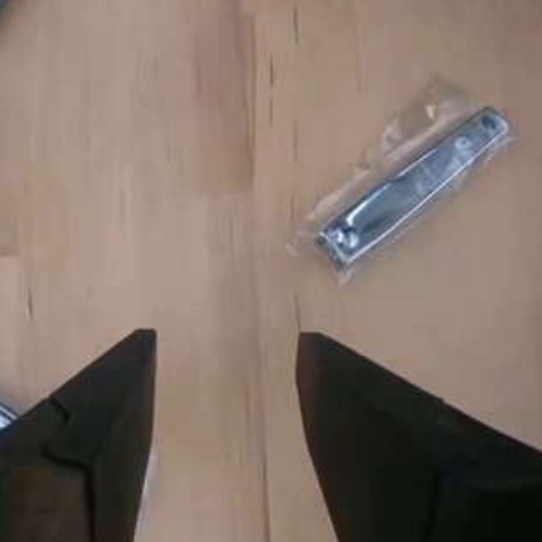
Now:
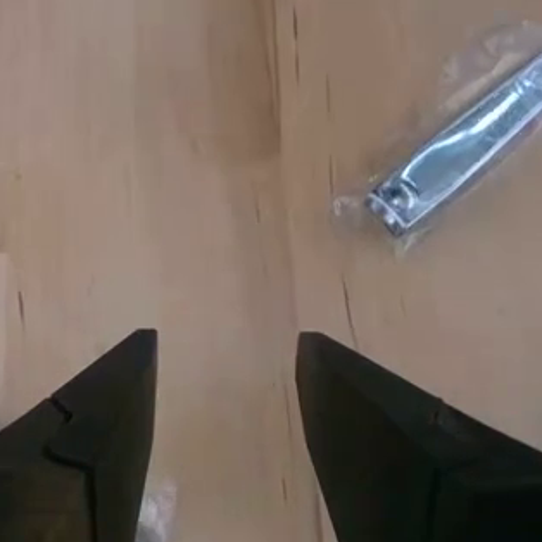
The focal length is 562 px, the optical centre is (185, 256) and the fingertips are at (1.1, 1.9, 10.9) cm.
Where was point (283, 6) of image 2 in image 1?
[262, 53]
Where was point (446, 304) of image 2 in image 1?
[373, 324]
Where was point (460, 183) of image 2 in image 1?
[392, 229]
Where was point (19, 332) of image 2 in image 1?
[29, 325]
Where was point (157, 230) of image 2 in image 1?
[148, 246]
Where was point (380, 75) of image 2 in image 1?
[338, 126]
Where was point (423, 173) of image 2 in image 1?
[364, 218]
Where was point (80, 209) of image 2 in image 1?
[82, 223]
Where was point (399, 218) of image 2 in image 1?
[342, 255]
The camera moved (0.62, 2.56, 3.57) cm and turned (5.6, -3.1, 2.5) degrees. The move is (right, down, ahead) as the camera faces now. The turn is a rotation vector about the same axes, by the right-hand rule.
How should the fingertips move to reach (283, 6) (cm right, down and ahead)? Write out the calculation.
Match in image 1: (262, 53)
Lens distortion: small
Corrected for the turn = (262, 53) rotated by (-5.6, 3.1, -2.5) degrees = (283, 108)
Shift in y = 108 - 6 = 102 px
Pixels from centre = 108 - 256 = -148 px
Depth = (focal length * move down - pixels from centre * move ahead) / shift = (562 * 2.56 - (-148) * 3.57) / 102 = (1438.72 - (-528.36)) / 102 = 1967.08 / 102 = 19.3 cm
Right of the camera = (x - centre x) * depth / focal length = (283 - 185) * 19.3 / 562 = 3.4 cm
Down from the camera = (y - centre y) * depth / focal length = (6 - 256) * 19.3 / 562 = -8.6 cm
From the fingertips = (right, down, depth) - fingertips = (3.4, -8.6, 19.3) - (1.1, 1.9, 10.9) = (2.3, -10.5, 8.4) cm
Between the fingers? no
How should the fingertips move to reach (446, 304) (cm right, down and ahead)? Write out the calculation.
Match in image 1: (373, 324)
Lens distortion: small
Corrected for the turn = (373, 324) rotated by (-5.6, 3.1, -2.5) degrees = (415, 373)
Shift in y = 373 - 304 = 69 px
Pixels from centre = 373 - 256 = 117 px
Depth = (focal length * move down - pixels from centre * move ahead) / shift = (562 * 2.56 - 117 * 3.57) / 69 = (1438.72 - 417.69) / 69 = 1021.03 / 69 = 14.8 cm
Right of the camera = (x - centre x) * depth / focal length = (446 - 185) * 14.8 / 562 = 6.9 cm
Down from the camera = (y - centre y) * depth / focal length = (304 - 256) * 14.8 / 562 = 1.3 cm
From the fingertips = (right, down, depth) - fingertips = (6.9, 1.3, 14.8) - (1.1, 1.9, 10.9) = (5.8, -0.6, 3.9) cm
Between the fingers? no
